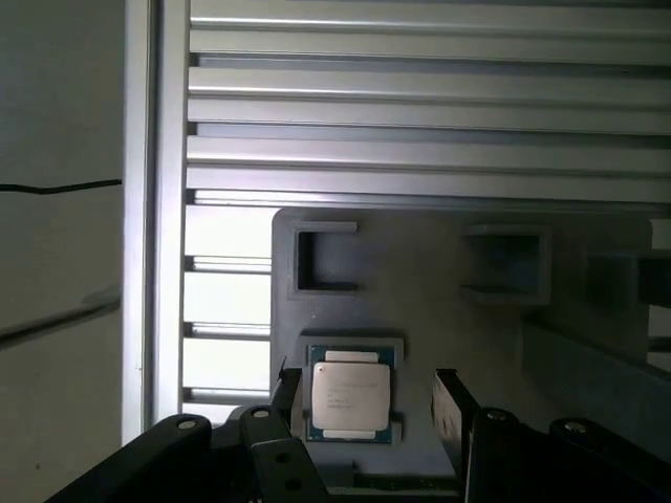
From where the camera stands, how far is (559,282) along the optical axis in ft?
0.769

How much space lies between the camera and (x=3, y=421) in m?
1.098

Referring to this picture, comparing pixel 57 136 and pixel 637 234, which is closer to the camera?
pixel 637 234

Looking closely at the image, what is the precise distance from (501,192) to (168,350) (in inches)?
8.57

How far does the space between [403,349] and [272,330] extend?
0.246 ft

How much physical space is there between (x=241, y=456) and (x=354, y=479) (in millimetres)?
158

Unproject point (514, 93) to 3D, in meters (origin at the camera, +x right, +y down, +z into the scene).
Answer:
(0.103, -0.094, 0.237)

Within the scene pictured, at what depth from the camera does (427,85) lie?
0.781 ft

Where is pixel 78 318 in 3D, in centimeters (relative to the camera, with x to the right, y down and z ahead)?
(-67.9, 16.2, 107.8)

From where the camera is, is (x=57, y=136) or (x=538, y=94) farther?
(x=57, y=136)

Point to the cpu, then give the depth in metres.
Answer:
(348, 393), 0.224 metres

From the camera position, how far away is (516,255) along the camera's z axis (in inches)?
8.77

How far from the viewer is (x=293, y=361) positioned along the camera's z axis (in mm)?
236

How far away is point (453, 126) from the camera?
0.782ft

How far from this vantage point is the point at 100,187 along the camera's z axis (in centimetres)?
106.5

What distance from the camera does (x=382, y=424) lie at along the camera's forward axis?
0.225m

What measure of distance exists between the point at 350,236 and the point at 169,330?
0.122m
